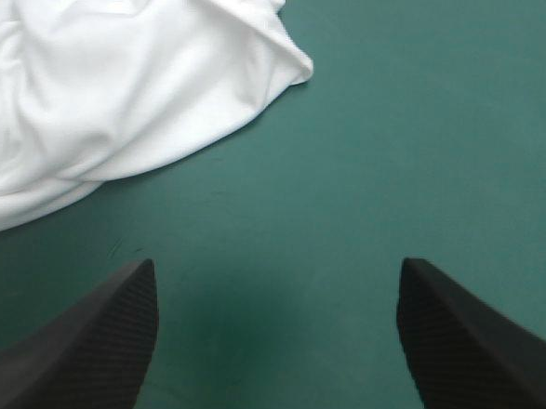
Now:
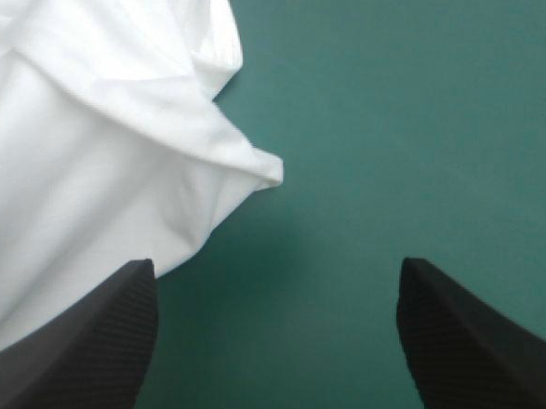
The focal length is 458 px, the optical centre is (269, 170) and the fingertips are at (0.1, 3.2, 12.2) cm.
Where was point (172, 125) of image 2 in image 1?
[247, 10]
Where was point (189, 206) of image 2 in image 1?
[254, 77]
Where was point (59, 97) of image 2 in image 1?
out of view
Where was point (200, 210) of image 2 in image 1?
[261, 79]
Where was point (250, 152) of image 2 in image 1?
[291, 43]
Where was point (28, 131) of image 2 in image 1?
[169, 13]
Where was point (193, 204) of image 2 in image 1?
[257, 74]
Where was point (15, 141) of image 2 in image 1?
[162, 17]
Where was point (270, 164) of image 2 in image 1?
[304, 56]
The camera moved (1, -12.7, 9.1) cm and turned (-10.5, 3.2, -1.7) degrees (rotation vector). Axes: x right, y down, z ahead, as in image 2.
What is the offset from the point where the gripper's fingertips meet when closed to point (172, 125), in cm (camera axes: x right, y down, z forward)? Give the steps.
Match in image 1: (247, 10)
Lens distortion: small
Without the rotation = (247, 10) rotated by (10.5, -3.2, 1.7) degrees = (225, -94)
Shift in y = -94 - 125 = -219 px
Pixels from centre = -94 - 170 = -264 px
Depth = (focal length × move down - pixels from centre × move ahead) / shift = (458 × (-12.7) - (-264) × 9.1) / (-219) = (-5816.6 - (-2402.4)) / (-219) = -3414.2 / (-219) = 15.6 cm
Right of the camera = (x - centre x) × depth / focal length = (172 - 269) × 15.6 / 458 = -3.3 cm
Down from the camera = (y - centre y) × depth / focal length = (125 - 170) × 15.6 / 458 = -1.5 cm
Offset = (right, down, depth) - fingertips = (-3.3, -1.5, 15.6) - (0.1, 3.2, 12.2) = (-3.4, -4.7, 3.4) cm
Is that point where the fingertips would close? no
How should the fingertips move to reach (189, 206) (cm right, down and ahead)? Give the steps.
Match in image 1: (254, 77)
Lens distortion: small
Without the rotation = (254, 77) rotated by (10.5, -3.2, 1.7) degrees = (231, -16)
Shift in y = -16 - 206 = -222 px
Pixels from centre = -16 - 170 = -186 px
Depth = (focal length × move down - pixels from centre × move ahead) / shift = (458 × (-12.7) - (-186) × 9.1) / (-222) = (-5816.6 - (-1692.6)) / (-222) = -4124 / (-222) = 18.6 cm
Right of the camera = (x - centre x) × depth / focal length = (189 - 269) × 18.6 / 458 = -3.2 cm
Down from the camera = (y - centre y) × depth / focal length = (206 - 170) × 18.6 / 458 = 1.5 cm
Offset = (right, down, depth) - fingertips = (-3.2, 1.5, 18.6) - (0.1, 3.2, 12.2) = (-3.3, -1.7, 6.4) cm
Is that point where the fingertips would close? no
